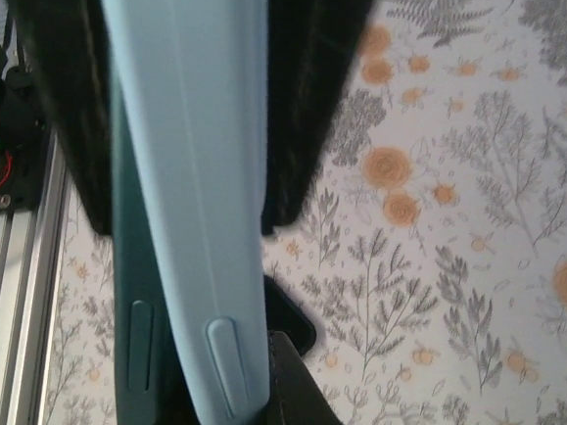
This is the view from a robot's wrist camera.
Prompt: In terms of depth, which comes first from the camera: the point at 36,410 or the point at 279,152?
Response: point at 279,152

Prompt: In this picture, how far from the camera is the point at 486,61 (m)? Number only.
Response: 0.413

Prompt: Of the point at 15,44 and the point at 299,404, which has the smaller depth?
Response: point at 299,404

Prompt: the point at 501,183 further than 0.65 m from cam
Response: no

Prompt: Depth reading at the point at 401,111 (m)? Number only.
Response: 0.405

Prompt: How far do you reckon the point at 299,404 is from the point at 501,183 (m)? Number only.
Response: 0.358

